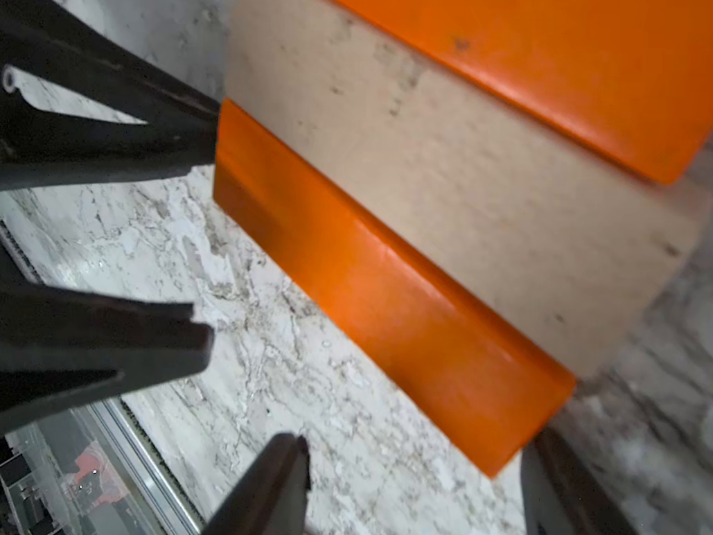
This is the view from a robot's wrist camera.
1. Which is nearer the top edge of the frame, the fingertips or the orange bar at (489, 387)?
The orange bar at (489, 387)
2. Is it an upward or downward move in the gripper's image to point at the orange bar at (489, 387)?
Up
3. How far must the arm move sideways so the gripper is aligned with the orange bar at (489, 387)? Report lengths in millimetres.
Right: 14 mm
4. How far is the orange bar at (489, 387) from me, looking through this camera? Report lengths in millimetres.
77 mm
